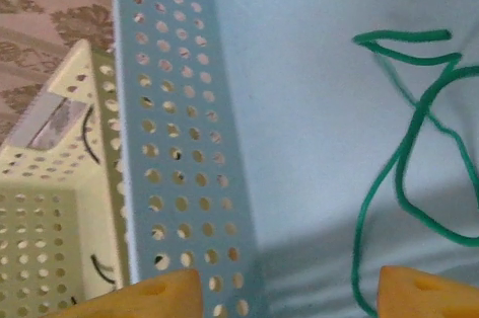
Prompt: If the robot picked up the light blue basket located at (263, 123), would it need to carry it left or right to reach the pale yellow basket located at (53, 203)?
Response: left

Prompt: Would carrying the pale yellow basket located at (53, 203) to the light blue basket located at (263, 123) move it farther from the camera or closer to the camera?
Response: closer

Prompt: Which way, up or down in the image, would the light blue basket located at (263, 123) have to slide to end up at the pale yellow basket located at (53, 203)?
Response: down

